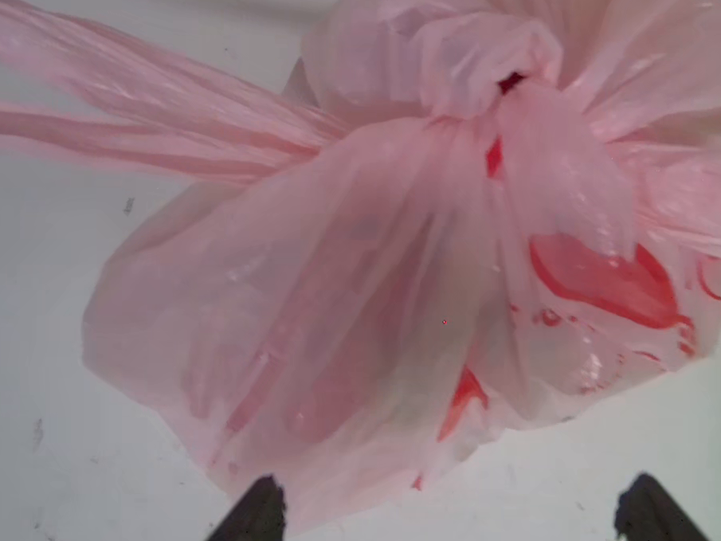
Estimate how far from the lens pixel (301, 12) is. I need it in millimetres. From the viewpoint of this photo, pixel (301, 12) is 322 mm away.
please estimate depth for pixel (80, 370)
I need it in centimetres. Seen from the camera, pixel (80, 370) lies at a depth of 29.7 cm.
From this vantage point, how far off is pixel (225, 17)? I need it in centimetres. From the viewpoint of this photo, pixel (225, 17) is 32.7 cm away.
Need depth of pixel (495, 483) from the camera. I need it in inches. In camera coordinates, pixel (495, 483) has a depth of 10.3 in.
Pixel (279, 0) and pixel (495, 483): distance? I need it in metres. A string stretched from pixel (279, 0) to pixel (495, 483) would measure 0.281 m.
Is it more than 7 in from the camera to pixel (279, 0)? Yes
